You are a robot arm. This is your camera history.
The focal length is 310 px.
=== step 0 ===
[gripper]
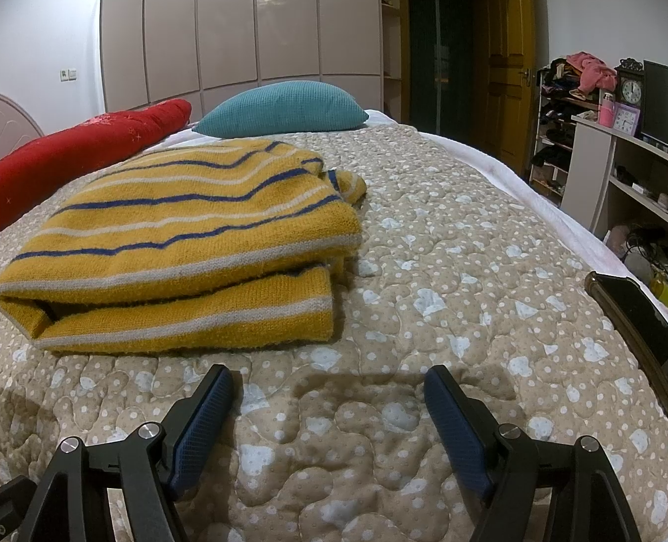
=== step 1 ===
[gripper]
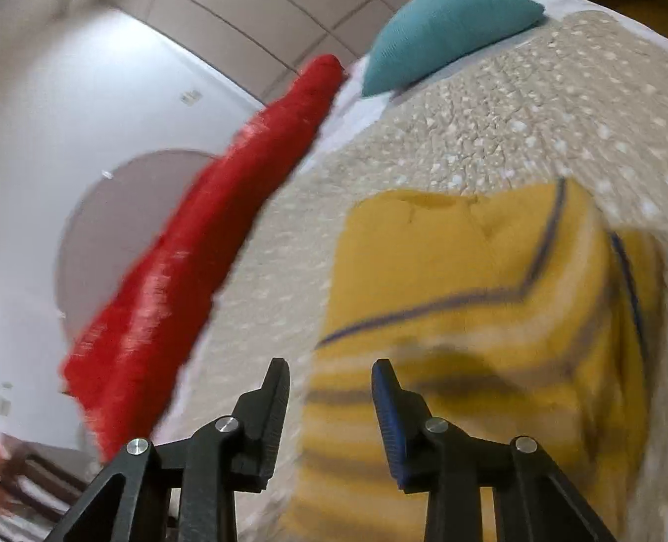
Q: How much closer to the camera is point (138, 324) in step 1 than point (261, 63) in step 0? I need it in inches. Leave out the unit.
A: 39.8
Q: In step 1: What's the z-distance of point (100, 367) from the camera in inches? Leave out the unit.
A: 27.6
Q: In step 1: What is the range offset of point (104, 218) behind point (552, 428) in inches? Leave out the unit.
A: 44.0
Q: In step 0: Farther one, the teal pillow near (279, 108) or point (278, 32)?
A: point (278, 32)
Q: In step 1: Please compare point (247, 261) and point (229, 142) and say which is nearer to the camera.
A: point (247, 261)
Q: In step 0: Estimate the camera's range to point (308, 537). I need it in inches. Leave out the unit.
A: 2.5
